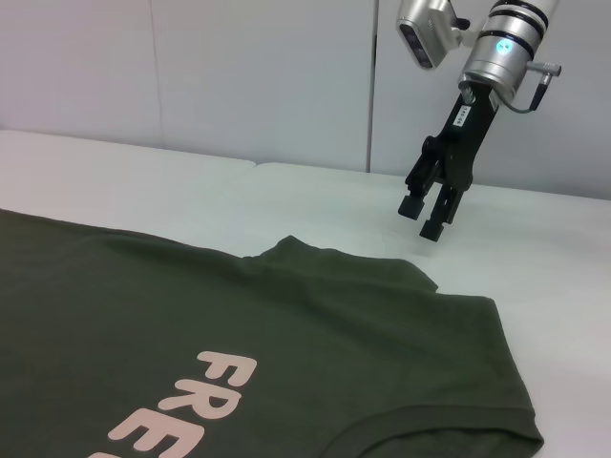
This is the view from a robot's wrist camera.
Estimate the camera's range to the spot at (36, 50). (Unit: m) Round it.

1.00m

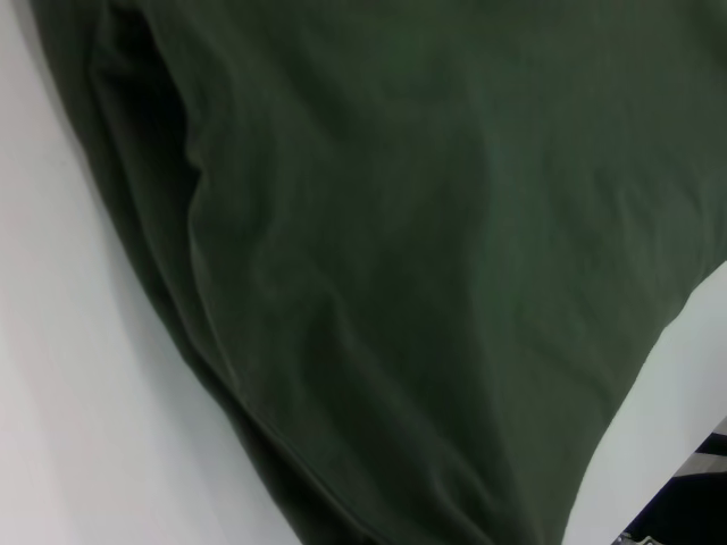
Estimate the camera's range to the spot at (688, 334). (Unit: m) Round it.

0.39m

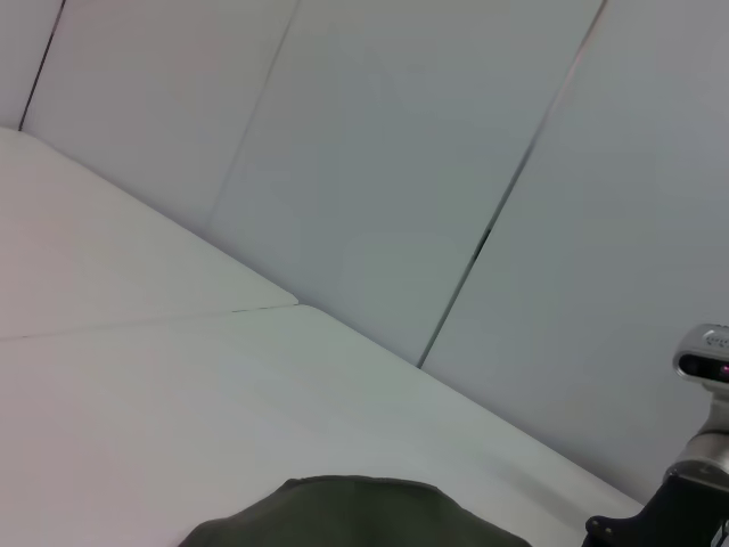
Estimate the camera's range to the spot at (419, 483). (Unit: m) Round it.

0.55m

